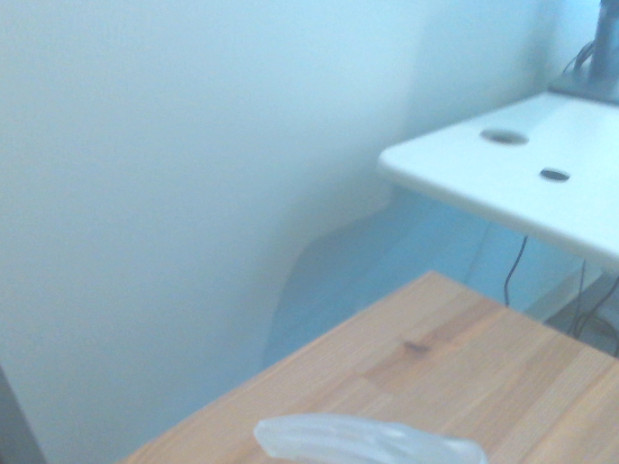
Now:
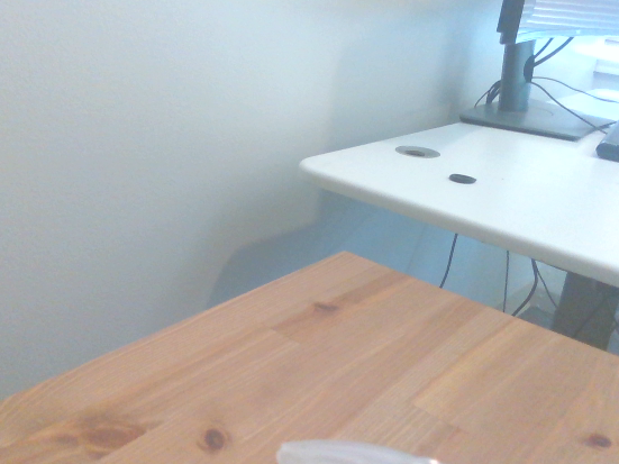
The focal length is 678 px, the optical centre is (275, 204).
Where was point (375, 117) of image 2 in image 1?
[457, 94]
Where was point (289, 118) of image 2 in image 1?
[367, 106]
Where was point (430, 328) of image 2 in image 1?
[529, 375]
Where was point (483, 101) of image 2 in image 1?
[572, 66]
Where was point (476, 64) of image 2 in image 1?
[567, 26]
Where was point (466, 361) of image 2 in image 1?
[570, 420]
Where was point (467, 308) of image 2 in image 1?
[567, 347]
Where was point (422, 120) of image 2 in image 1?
[506, 91]
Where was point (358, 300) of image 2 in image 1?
[450, 338]
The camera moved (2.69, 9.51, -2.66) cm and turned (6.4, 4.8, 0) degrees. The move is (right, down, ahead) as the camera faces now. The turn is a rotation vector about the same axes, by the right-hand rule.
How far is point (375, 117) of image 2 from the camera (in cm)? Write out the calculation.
Same point in image 1: (457, 94)
Lens distortion: small
Corrected for the turn = (457, 94) rotated by (-6.4, -4.8, 0) degrees = (396, 172)
Parallax in y = 172 - 117 = 55 px
Pixels from centre = 172 - 204 = -32 px
Depth = (focal length * move down - pixels from centre * move ahead) / parallax = (678 * 9.51 - (-32) * (-2.66)) / 55 = (6447.78 - 85.12) / 55 = 6362.66 / 55 = 115.7 cm
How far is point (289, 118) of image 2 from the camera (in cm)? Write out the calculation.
Same point in image 1: (367, 106)
Lens distortion: small
Corrected for the turn = (367, 106) rotated by (-6.4, -4.8, 0) degrees = (309, 183)
Parallax in y = 183 - 118 = 65 px
Pixels from centre = 183 - 204 = -21 px
Depth = (focal length * move down - pixels from centre * move ahead) / parallax = (678 * 9.51 - (-21) * (-2.66)) / 65 = (6447.78 - 55.86) / 65 = 6391.92 / 65 = 98.3 cm
